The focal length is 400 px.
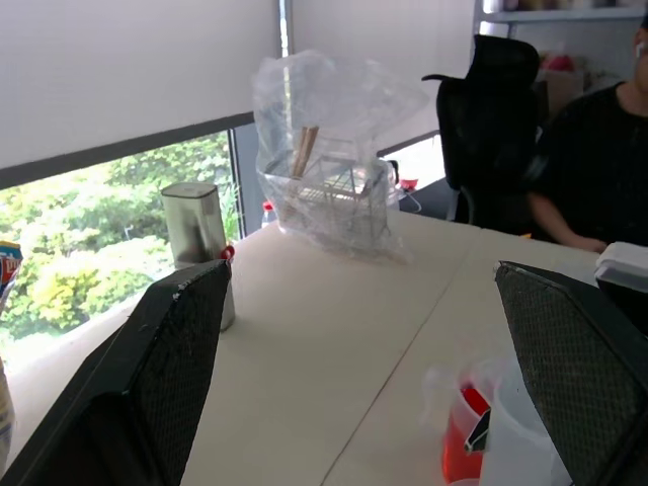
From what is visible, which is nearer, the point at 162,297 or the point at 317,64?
the point at 162,297

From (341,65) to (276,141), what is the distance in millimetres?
145

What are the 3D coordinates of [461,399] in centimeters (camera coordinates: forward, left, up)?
(30.2, -10.4, -11.8)

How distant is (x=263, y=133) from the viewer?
0.624 meters

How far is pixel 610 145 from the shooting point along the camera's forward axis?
0.996 m

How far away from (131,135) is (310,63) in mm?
401

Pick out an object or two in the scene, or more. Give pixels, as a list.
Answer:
- black office chair [491,127]

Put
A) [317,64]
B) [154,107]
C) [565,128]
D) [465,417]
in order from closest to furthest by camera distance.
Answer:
[465,417] < [317,64] < [154,107] < [565,128]

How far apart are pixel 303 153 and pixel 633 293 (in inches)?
18.82

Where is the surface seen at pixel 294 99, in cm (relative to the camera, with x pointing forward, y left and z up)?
(57.2, 4.3, 20.8)

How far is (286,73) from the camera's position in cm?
57.4

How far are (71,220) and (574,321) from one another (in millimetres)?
1105

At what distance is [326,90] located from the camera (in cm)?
57.0

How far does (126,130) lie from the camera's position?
0.751 meters

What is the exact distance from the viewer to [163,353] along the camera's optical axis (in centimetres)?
6.5

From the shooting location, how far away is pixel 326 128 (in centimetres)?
58.1

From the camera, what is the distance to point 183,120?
0.835 m

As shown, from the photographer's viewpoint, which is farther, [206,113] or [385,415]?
[206,113]
